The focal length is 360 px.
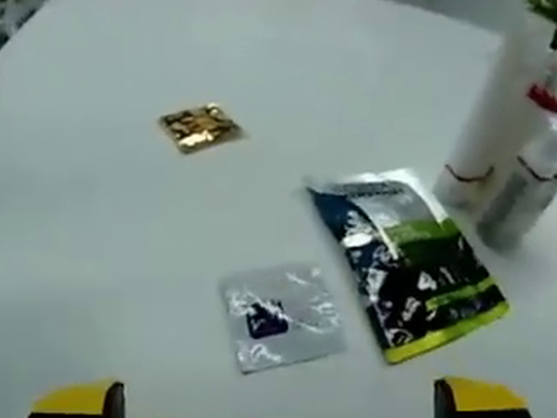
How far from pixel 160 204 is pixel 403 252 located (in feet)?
0.594

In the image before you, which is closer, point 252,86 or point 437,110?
point 252,86

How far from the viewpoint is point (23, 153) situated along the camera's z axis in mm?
277

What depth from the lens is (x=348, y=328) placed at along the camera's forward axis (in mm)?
209

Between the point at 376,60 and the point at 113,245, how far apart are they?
0.499 m

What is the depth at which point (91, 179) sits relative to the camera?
0.266 metres

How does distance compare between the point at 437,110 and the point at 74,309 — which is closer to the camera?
the point at 74,309

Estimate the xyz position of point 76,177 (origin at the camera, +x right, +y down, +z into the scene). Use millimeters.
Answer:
(-165, -28, 265)

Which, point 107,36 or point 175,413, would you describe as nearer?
point 175,413

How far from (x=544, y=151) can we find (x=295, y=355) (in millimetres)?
225

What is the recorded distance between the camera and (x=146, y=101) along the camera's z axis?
0.357 m

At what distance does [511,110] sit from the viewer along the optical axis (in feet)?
0.779

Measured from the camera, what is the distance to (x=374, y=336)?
0.677 feet

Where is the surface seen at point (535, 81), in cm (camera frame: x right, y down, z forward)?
(20.7, -10.6, 22.5)

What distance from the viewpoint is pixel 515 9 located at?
1893 mm

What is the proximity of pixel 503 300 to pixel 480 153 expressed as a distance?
121 millimetres

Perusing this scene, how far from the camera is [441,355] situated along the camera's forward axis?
7.93 inches

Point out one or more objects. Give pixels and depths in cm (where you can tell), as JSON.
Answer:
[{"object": "red-collared pump bottle", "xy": [537, 160], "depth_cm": 21.8}, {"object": "gold packet", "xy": [199, 127], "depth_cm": 33.3}, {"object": "round white table", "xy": [62, 235], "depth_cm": 22.3}, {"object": "clear sachet", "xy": [281, 317]}, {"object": "white tube", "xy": [485, 113], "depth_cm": 24.3}]
